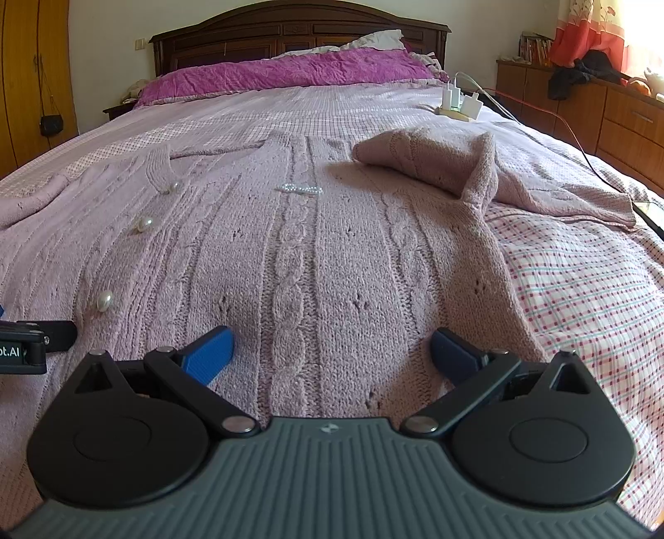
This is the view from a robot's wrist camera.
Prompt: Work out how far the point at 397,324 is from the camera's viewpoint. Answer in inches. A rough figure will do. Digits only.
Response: 6

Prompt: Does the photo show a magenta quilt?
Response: yes

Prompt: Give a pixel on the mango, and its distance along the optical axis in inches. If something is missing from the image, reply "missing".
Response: missing

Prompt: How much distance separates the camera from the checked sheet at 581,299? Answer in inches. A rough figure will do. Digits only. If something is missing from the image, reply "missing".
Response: 5

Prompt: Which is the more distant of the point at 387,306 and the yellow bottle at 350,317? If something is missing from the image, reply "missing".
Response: missing

